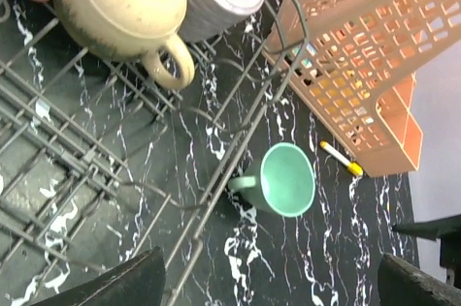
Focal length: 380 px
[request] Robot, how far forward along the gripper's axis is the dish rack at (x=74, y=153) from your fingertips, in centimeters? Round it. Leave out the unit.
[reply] 16
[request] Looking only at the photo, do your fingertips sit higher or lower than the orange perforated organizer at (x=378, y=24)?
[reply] lower
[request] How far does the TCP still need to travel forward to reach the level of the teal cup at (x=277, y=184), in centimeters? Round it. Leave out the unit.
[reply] 26
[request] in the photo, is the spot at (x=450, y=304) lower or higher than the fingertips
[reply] lower
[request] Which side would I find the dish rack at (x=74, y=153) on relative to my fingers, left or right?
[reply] left
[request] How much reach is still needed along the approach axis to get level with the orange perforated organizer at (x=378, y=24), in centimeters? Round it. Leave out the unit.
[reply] 36
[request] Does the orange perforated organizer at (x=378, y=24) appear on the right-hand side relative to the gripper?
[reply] yes
